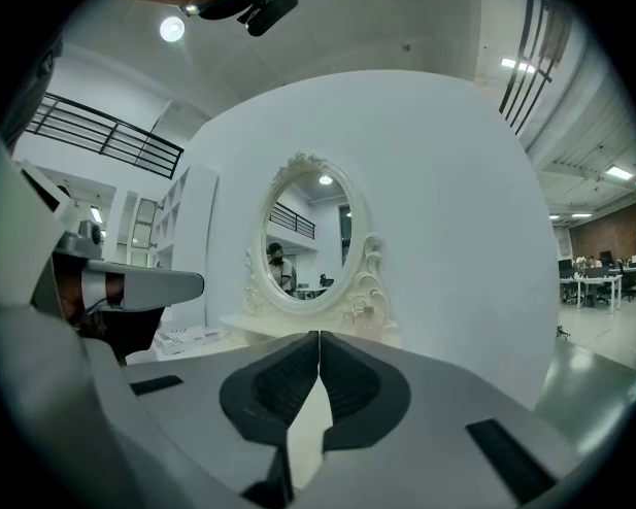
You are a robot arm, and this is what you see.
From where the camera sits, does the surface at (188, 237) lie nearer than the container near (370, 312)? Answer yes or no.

no

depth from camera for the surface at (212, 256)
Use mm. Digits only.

960

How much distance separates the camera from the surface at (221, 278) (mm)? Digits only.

886

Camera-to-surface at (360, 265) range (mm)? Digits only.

490

